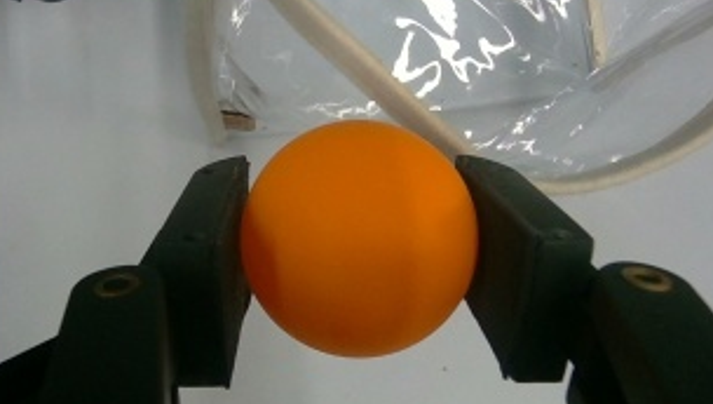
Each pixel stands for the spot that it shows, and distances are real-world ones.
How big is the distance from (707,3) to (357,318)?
0.356 meters

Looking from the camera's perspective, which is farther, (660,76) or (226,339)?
(660,76)

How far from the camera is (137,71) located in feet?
1.042

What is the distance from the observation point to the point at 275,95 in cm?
32.3

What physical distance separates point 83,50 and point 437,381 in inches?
12.19

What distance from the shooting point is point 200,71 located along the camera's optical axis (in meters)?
0.199

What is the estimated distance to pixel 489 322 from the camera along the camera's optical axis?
0.092 metres

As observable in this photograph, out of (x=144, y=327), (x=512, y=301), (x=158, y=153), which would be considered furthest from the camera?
(x=158, y=153)

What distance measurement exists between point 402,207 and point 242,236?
0.029 meters

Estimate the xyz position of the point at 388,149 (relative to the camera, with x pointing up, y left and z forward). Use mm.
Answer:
(10, -6, 94)

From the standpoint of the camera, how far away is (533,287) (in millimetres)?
79

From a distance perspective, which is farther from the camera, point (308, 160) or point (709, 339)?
point (308, 160)

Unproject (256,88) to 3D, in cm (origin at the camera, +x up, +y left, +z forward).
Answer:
(7.2, 6.4, 32.2)

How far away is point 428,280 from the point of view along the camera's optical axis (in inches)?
3.38

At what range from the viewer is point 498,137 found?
328mm

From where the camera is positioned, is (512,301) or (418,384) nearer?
(512,301)

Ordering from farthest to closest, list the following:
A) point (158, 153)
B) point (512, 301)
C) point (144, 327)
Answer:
1. point (158, 153)
2. point (512, 301)
3. point (144, 327)

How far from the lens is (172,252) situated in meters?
0.073

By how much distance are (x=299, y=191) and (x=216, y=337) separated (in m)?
0.028

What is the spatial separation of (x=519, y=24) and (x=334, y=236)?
29.1 centimetres

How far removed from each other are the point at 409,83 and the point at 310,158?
0.246 meters

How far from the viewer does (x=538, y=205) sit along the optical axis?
0.087 meters

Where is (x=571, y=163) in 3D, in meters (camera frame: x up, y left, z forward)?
(0.024, -0.133, 0.329)
